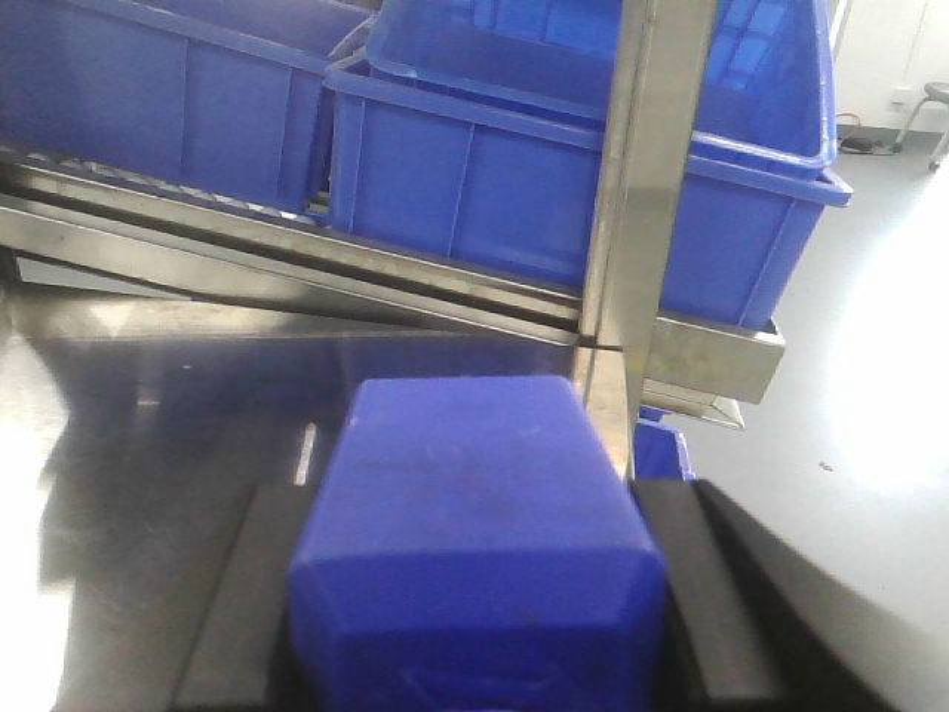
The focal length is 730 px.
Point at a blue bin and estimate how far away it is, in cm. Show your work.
Location: (476, 570)
Edges: (300, 544), (653, 544)
Apparent size = 653 - 300 = 353 px
Real size ≈ 3.9 cm
Distance = focal length · real size / apparent size = 730 · 3.9 / 353 = 8.1 cm
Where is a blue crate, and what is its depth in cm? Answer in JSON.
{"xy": [189, 92], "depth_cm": 73.9}
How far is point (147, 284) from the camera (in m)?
0.725
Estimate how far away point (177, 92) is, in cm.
73.9
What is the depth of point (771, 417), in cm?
220.5
